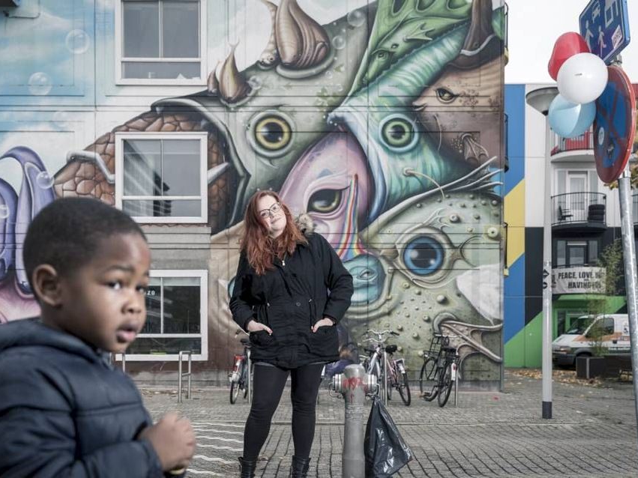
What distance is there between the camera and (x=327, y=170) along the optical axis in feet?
59.4

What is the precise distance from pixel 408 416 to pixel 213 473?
6.22 metres

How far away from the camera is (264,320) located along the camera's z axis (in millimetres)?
5245

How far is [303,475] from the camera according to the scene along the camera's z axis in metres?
5.20

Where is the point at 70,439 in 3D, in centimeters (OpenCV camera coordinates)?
(-50, 41, 163)

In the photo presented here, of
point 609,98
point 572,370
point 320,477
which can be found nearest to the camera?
point 609,98

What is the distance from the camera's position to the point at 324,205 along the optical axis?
59.4 ft

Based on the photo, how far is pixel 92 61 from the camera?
18.1 metres

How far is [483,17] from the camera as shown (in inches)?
721

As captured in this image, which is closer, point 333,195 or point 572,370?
point 333,195

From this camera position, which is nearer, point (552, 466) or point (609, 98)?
point (609, 98)

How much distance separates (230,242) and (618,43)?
549 inches

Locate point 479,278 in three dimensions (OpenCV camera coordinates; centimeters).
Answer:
(356, 87, 1801)

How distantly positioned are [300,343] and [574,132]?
7.44 feet

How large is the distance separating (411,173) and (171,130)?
18.0ft

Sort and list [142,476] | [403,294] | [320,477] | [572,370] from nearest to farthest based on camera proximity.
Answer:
[142,476]
[320,477]
[403,294]
[572,370]

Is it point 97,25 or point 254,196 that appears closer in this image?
point 254,196

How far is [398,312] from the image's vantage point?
17.9m

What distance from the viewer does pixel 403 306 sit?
1789cm

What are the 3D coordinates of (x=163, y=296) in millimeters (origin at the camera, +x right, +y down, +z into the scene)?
(-3454, 1270, 17858)

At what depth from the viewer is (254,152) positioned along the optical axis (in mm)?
18153

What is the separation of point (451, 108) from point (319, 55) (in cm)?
320

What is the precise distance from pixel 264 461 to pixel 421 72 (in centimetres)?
1284
